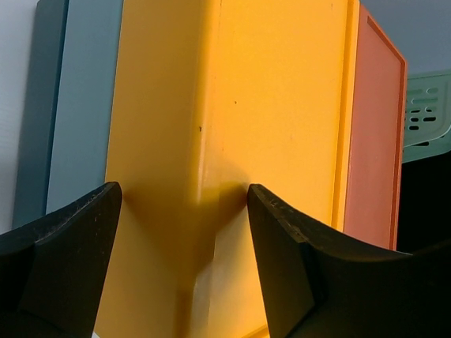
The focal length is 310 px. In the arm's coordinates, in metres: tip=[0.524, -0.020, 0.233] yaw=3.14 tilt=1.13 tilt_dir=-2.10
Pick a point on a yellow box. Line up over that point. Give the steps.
Yellow box: pixel (235, 75)
Where the gripper would land: (184, 188)
Gap right in the image ~ 0.009 m
Gap up in the image ~ 0.052 m
Image right, in the arm's axes = (cos(yaw), sin(yaw)) = (cos(3.14), sin(3.14)) = (-1.000, 0.002)
Image up, in the arm's axes = (-sin(yaw), cos(yaw)) = (-0.002, -1.000)
Move = gap right * image right + gap up * image up = 0.009 * (-1.000, 0.002) + 0.052 * (-0.002, -1.000) = (-0.009, -0.052) m
New position = tip + move = (0.524, -0.020) + (-0.009, -0.052) = (0.515, -0.072) m
Length of the move = sqrt((-0.009)**2 + (-0.052)**2) = 0.053 m
Lined up before moving (within 0.02 m)? 0.053 >= 0.02, so no
